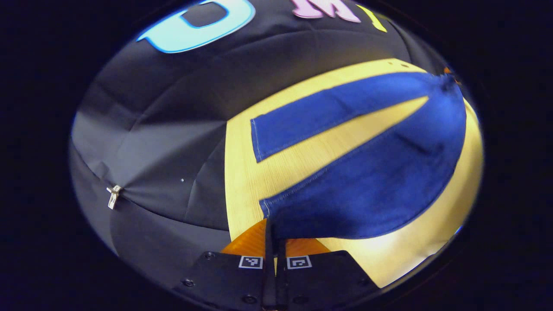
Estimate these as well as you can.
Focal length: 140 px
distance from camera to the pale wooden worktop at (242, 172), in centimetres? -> 27.5 cm
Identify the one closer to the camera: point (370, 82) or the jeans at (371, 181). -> the jeans at (371, 181)
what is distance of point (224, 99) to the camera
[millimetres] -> 366 mm
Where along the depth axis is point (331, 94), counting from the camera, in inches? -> 11.8 in
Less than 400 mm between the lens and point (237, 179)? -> yep
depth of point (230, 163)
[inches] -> 12.2 in
